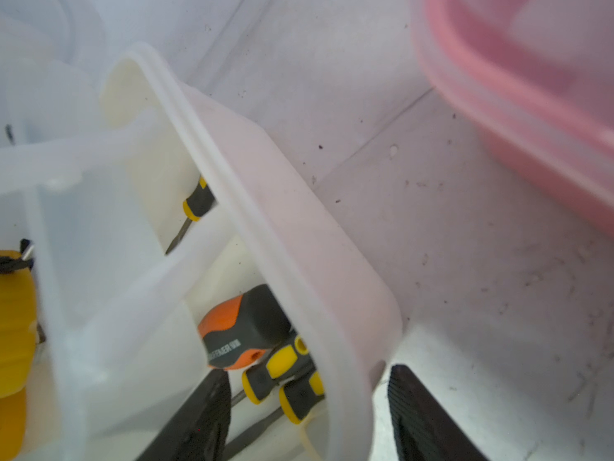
> What's the distance between point (521, 364) and the screwdrivers at (244, 328)? Answer in millimeters. Just the number.
105
> Seen from the camera, which is farther off, the screwdrivers at (244, 328) or point (223, 44)?
point (223, 44)
> For this image, determine the depth of point (578, 294). Answer in millimeters. Just the number.
90
> Find the distance between point (521, 364) and the camera. Answer in millimeters. Just the number.
98
